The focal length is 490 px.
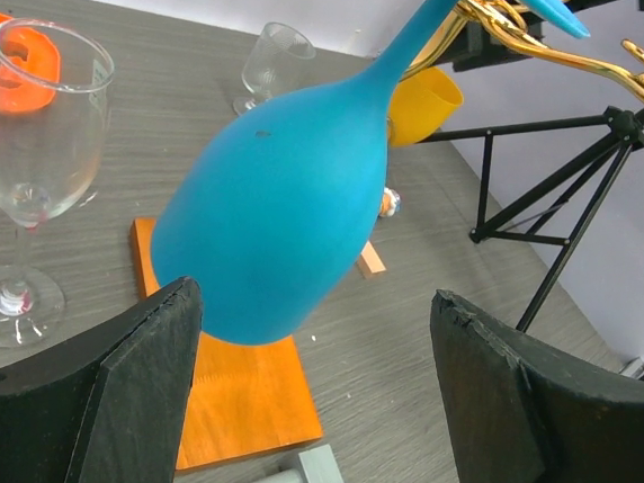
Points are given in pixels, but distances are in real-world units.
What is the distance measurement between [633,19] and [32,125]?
834mm

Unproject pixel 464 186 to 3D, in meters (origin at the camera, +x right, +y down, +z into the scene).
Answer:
(0.245, -0.095, 0.833)

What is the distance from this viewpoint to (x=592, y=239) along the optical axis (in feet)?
2.60

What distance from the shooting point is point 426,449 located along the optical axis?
0.45 meters

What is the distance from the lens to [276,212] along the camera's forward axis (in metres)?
0.17

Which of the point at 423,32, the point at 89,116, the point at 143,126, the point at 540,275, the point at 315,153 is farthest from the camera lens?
the point at 540,275

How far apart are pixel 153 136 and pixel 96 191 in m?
0.11

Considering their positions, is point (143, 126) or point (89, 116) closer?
point (89, 116)

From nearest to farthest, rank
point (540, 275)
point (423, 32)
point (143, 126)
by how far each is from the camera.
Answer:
1. point (423, 32)
2. point (143, 126)
3. point (540, 275)

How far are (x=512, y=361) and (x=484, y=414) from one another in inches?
0.76

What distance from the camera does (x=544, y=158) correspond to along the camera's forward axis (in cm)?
84.0

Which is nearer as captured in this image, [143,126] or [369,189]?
[369,189]

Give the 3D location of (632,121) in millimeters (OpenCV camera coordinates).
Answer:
(376, -146, 579)

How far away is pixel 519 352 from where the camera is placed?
3.52 inches

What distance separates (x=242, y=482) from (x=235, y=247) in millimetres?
244

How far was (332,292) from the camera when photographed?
519 mm

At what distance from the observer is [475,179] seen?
0.88m

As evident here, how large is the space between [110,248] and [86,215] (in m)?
0.04

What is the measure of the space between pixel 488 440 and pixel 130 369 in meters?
0.07

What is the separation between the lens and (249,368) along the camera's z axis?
0.39 meters

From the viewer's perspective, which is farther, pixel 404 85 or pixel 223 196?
pixel 404 85

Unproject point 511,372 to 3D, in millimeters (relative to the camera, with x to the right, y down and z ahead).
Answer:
(33, 23, 85)

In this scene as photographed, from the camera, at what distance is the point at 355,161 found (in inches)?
6.53
